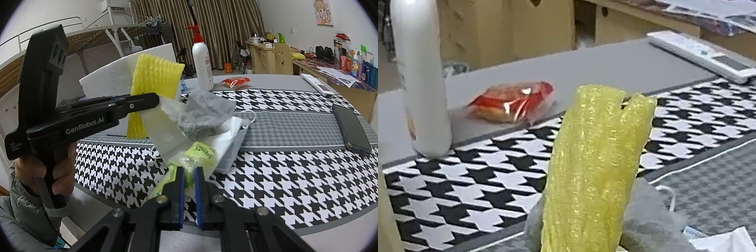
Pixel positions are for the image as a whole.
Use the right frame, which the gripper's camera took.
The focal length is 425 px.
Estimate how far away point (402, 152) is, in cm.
35.5
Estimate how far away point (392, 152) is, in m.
0.354
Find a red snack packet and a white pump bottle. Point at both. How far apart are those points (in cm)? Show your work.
Red snack packet: at (512, 99), depth ≈ 39.8 cm
White pump bottle: at (419, 50), depth ≈ 29.9 cm
Gap across the image ≈ 6.3 cm
Depth gap = 39.8 − 29.9 = 9.9 cm
Total distance = √(gap across the image² + depth gap²) = √(6.3² + 9.9²) = 11.7 cm
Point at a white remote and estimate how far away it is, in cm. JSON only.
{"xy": [704, 55], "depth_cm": 54.9}
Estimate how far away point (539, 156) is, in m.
0.357
